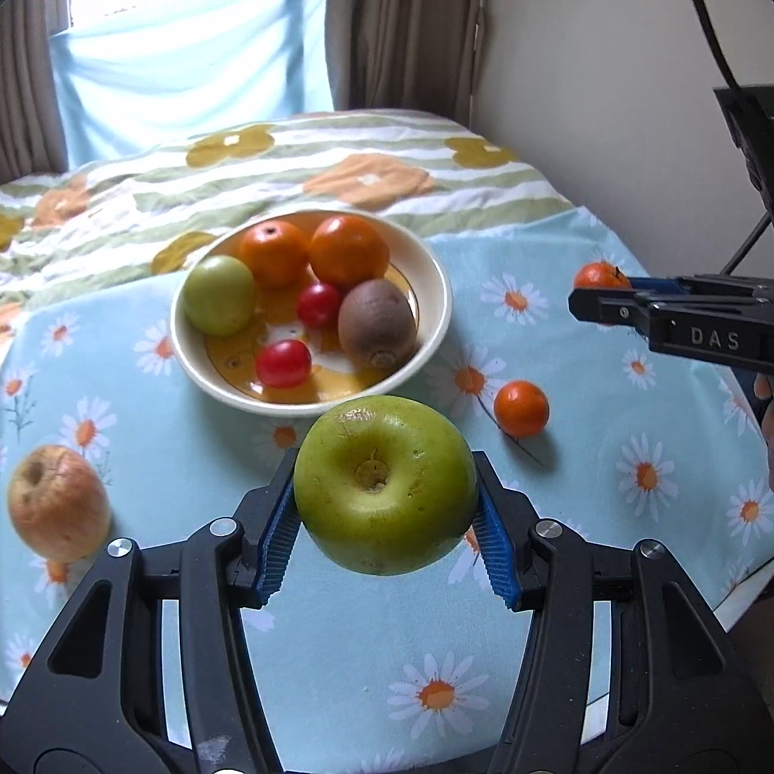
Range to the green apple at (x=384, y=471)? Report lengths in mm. 86 mm
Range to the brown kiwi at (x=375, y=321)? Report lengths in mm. 218 mm
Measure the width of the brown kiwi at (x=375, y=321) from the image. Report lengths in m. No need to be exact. 0.05 m
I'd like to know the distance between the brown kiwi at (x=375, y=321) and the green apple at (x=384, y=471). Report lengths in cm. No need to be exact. 14 cm
